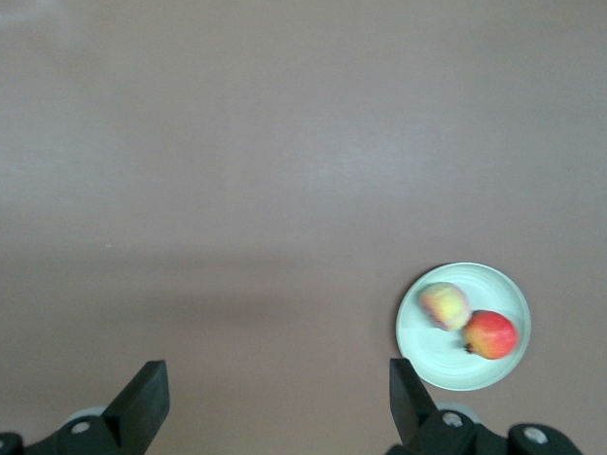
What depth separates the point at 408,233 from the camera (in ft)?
2.135

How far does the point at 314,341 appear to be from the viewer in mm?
667

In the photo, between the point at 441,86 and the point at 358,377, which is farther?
the point at 358,377

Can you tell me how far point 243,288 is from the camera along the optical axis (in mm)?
660

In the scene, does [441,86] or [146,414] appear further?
[441,86]

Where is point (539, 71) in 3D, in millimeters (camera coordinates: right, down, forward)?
(395, -261, 624)

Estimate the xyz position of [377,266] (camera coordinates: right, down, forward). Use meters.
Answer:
(0.130, 0.069, 0.656)

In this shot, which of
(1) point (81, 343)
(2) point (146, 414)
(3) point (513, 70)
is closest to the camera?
(2) point (146, 414)

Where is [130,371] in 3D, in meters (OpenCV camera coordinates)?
(-0.311, 0.261, 0.673)

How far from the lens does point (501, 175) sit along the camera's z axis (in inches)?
25.18

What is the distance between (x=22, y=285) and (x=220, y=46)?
0.544 metres

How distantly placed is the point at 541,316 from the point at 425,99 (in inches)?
17.00

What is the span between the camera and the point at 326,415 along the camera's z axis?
2.223 ft

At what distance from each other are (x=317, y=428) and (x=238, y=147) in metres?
0.522

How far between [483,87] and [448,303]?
36.6cm

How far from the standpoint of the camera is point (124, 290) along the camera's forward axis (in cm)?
66.1

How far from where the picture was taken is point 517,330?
65.0cm

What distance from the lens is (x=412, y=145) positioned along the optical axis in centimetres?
63.7

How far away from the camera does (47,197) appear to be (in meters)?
0.649

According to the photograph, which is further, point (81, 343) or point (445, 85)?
point (81, 343)

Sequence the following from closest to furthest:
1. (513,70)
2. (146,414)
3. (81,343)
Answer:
(146,414), (513,70), (81,343)

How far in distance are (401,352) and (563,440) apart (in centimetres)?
58.5

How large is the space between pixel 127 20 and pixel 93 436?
0.703 meters
